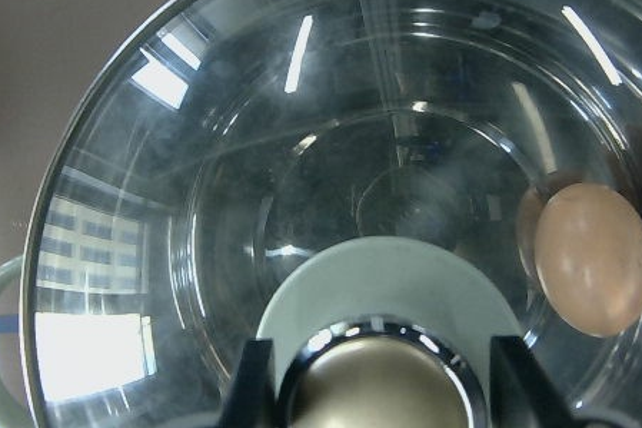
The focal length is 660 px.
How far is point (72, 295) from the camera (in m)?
0.222
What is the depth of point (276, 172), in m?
0.276
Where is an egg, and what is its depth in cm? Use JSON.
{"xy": [592, 244], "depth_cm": 24.3}
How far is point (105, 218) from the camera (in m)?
0.226
